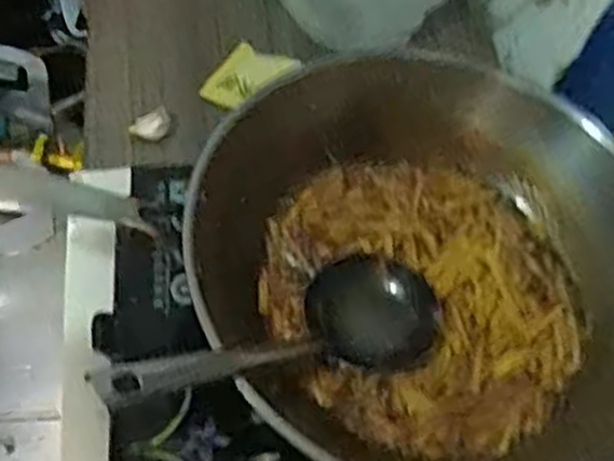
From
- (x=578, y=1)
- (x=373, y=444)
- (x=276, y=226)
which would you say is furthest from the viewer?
(x=578, y=1)

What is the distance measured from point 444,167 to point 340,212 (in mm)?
90

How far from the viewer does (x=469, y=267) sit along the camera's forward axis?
0.63 m

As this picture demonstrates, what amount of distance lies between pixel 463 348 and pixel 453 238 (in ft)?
0.28

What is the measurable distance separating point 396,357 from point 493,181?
0.16 m

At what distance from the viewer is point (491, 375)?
1.976 feet

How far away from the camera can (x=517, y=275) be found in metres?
0.63

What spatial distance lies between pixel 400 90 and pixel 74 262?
1.114 ft

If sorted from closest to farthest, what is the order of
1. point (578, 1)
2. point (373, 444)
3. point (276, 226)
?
point (373, 444) → point (276, 226) → point (578, 1)

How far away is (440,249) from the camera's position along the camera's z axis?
64.0 centimetres

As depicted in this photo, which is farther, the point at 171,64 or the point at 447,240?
the point at 171,64

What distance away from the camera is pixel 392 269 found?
1.998 feet

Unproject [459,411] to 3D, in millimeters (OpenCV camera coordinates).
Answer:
(100, 120, 587)

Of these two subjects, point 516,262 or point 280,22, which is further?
point 280,22

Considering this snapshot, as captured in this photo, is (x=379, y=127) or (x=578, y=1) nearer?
(x=379, y=127)

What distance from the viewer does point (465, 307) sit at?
0.62m

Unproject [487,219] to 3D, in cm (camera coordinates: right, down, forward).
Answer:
(13.3, -0.9, 64.9)

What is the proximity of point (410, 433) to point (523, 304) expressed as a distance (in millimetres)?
127

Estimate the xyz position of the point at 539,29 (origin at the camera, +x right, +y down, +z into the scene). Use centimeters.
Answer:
(25.3, -22.2, 94.3)

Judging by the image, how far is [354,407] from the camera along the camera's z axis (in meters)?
0.57

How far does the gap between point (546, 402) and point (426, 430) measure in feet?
0.28

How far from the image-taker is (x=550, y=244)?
0.64m

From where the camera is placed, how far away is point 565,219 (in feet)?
2.11
